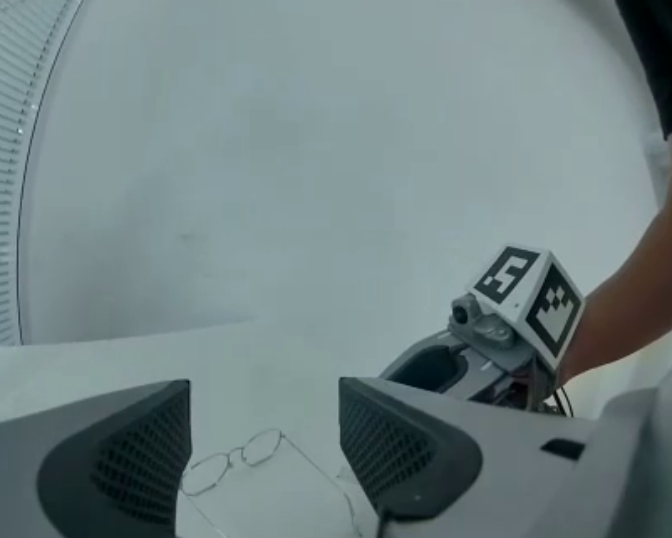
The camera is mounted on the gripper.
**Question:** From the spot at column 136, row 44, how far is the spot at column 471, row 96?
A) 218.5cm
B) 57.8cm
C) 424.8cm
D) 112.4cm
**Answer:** D

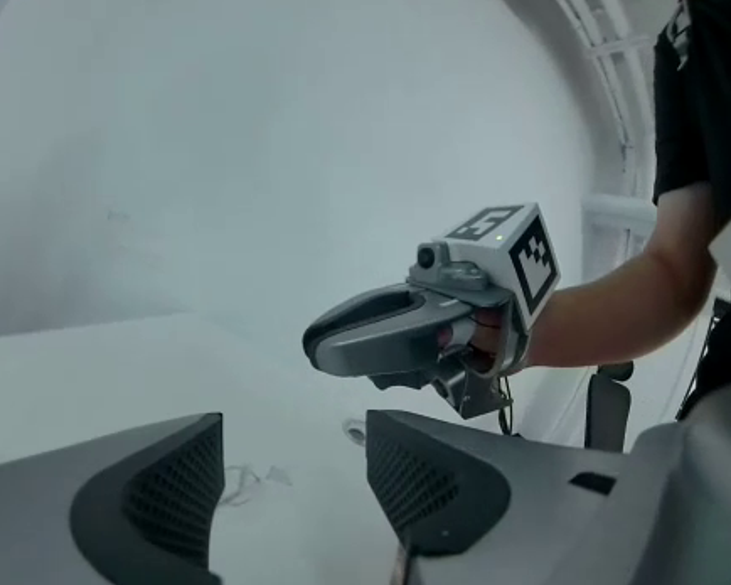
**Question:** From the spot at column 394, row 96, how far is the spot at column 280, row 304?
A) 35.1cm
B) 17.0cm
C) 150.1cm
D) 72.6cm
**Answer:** D

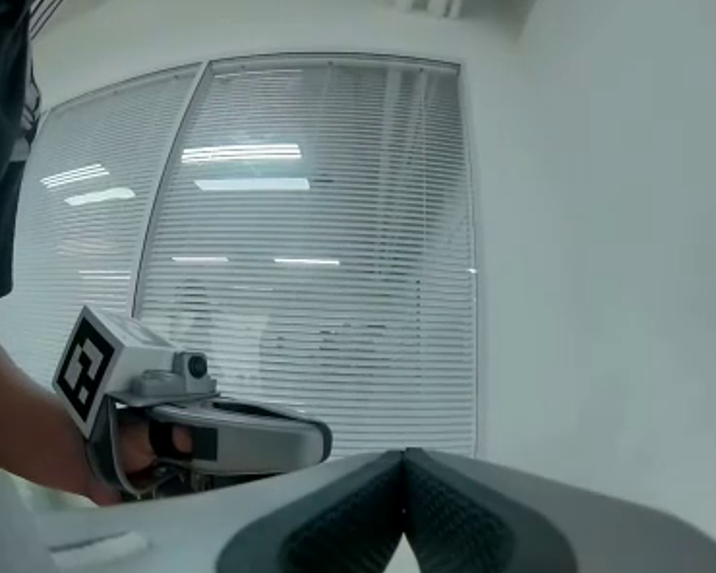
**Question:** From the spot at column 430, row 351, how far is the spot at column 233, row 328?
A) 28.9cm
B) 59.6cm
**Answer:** B

